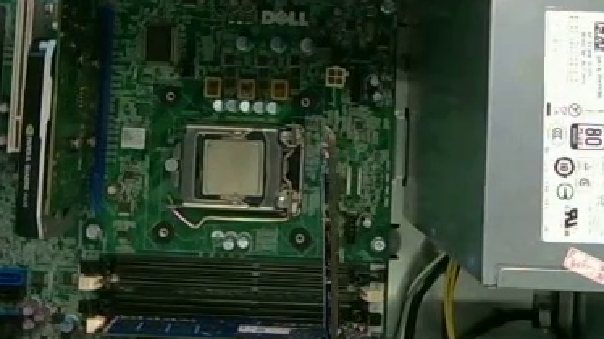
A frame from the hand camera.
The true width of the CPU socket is 66 millimeters.
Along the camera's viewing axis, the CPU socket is 348 millimeters out.
